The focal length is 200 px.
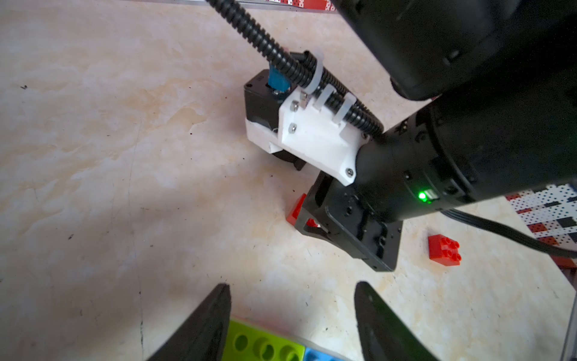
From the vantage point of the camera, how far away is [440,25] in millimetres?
66

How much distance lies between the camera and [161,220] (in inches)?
7.59

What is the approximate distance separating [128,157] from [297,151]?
0.180m

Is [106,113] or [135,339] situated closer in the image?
[135,339]

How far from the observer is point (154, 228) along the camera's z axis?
0.617ft

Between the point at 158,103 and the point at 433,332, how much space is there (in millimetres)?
416

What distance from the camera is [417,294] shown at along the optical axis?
25.7 centimetres

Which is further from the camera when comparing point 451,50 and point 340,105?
point 340,105

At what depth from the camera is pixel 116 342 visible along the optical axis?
5.96 inches

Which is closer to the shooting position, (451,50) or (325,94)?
(451,50)

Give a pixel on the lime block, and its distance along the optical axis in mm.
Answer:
(265, 343), 117 mm

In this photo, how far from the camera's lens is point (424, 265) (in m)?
0.278

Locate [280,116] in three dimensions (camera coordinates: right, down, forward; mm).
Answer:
(-7, -38, 134)

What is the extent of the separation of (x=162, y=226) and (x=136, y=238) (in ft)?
0.068

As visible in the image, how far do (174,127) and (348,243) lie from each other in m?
0.220

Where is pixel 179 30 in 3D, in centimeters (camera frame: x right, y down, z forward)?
(-16.2, -20.1, 29.4)

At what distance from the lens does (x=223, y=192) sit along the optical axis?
0.734ft

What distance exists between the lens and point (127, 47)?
253mm
